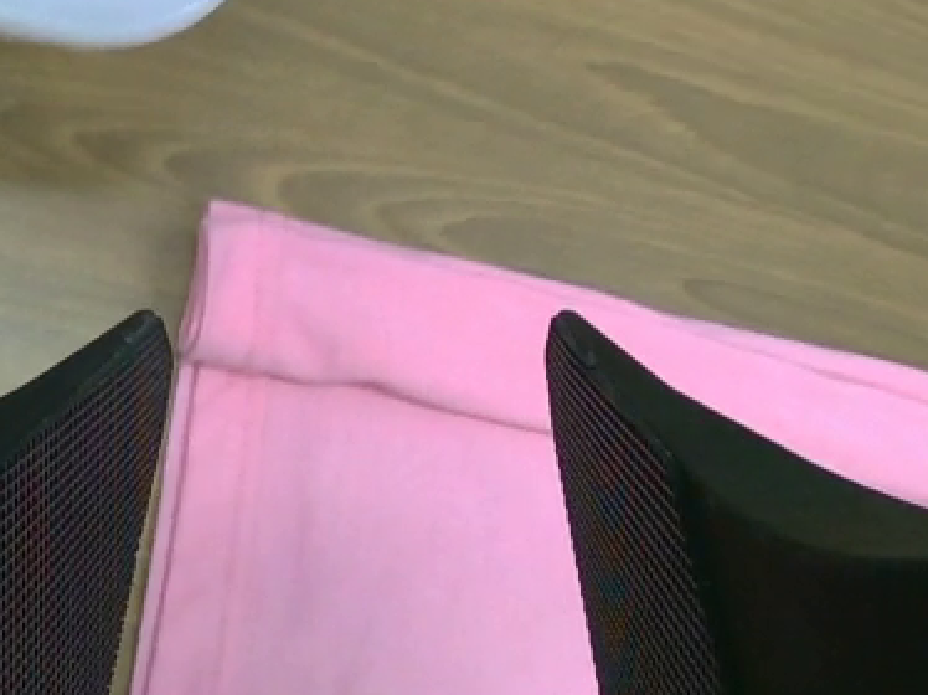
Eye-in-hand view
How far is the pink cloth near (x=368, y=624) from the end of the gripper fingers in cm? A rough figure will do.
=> about 17 cm
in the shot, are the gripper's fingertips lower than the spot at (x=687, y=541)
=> no
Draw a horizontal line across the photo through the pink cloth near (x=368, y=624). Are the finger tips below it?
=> no
